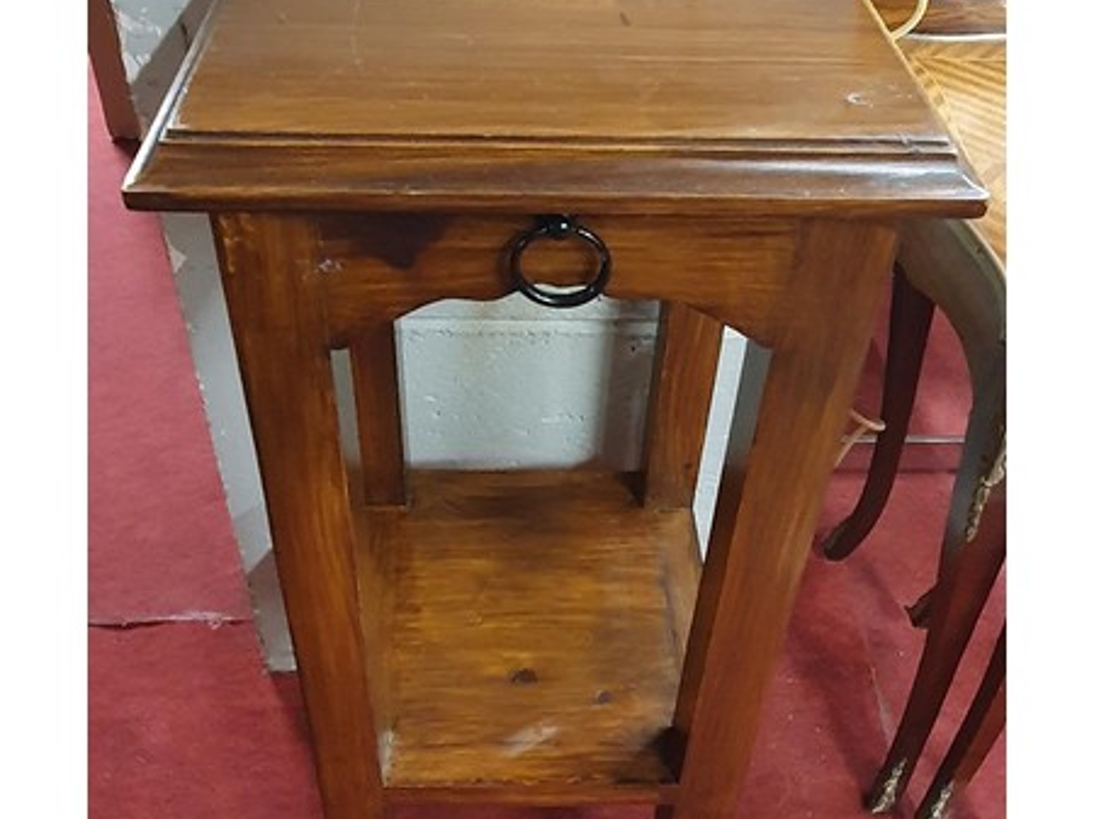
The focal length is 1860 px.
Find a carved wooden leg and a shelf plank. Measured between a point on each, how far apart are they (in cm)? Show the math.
Carved wooden leg: pixel (317, 557), depth ≈ 98.3 cm
Shelf plank: pixel (533, 637), depth ≈ 122.5 cm
Offset across the image ≈ 13.0 cm
Depth offset = 122.5 - 98.3 = 24.2 cm
Straight-line distance = √(offset across the image² + depth offset²) = √(13.0² + 24.2²) = 27.5 cm
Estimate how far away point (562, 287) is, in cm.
88.1
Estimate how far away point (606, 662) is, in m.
1.208
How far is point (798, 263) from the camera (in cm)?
86.9
